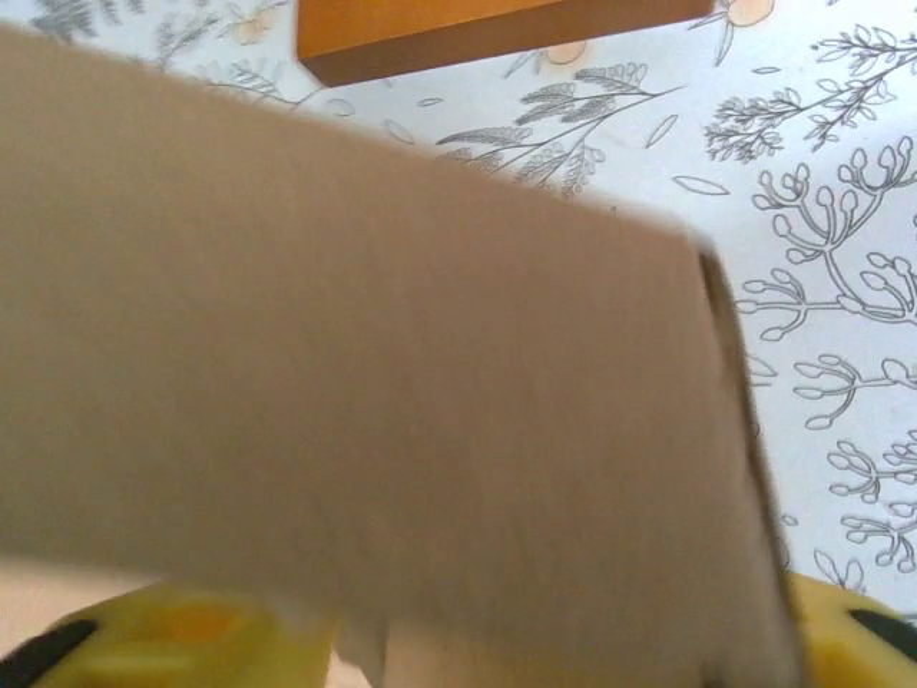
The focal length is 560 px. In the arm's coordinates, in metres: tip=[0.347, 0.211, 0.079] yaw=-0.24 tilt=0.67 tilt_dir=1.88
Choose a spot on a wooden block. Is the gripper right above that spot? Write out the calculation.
Wooden block: at (351, 42)
Spot straight below the gripper: (556, 499)
Gap right in the picture ≈ -0.051 m
Gap up in the picture ≈ 0.133 m
Picture right, in the arm's axes = (cos(yaw), sin(yaw)) = (cos(-0.24), sin(-0.24)) = (0.971, -0.238)
Picture up, in the arm's axes = (-sin(yaw), cos(yaw)) = (0.238, 0.971)
Move = gap right * picture right + gap up * picture up = -0.051 * (0.971, -0.238) + 0.133 * (0.238, 0.971) = (-0.018, 0.141) m
Target = tip + move = (0.347, 0.211) + (-0.018, 0.141) = (0.329, 0.352) m
Distance to move = sqrt((-0.018)^2 + 0.141^2) = 0.142 m
Lined up (within 0.02 m)? 0.142 >= 0.02, so no
